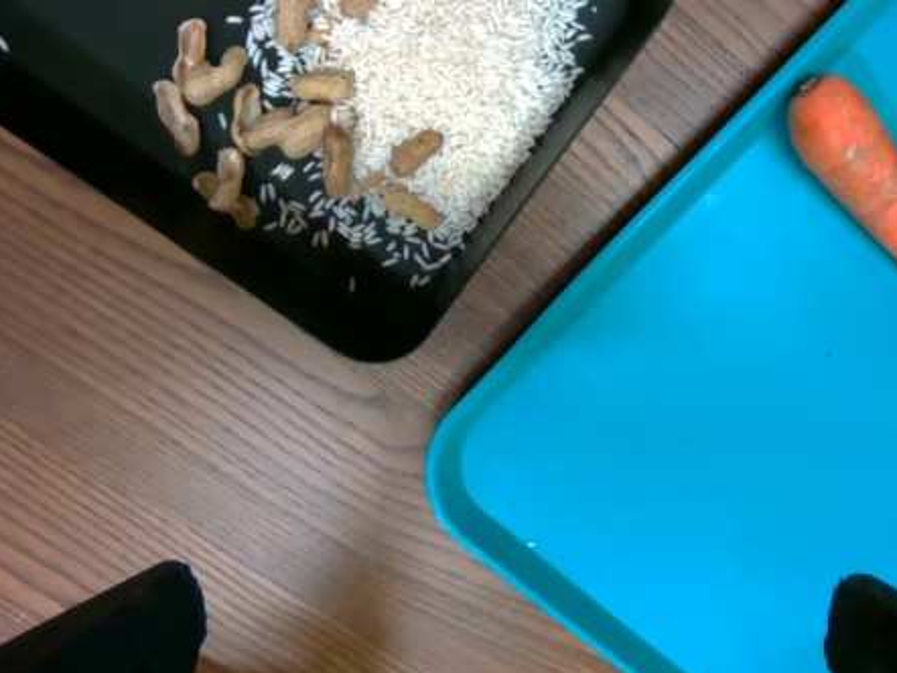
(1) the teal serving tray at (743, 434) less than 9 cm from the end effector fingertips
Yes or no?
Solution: no
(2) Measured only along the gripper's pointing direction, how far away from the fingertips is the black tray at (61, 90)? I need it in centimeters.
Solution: around 20.5 cm
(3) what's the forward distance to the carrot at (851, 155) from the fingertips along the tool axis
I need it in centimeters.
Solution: around 17.9 cm
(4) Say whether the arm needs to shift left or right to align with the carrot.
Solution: right
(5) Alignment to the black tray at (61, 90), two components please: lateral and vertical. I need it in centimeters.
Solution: 17.8 cm to the left, 5.7 cm up
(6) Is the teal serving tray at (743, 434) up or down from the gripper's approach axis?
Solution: down
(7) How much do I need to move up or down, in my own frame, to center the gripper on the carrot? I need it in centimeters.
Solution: 3.6 cm up
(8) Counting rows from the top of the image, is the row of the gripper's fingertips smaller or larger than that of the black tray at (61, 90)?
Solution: larger
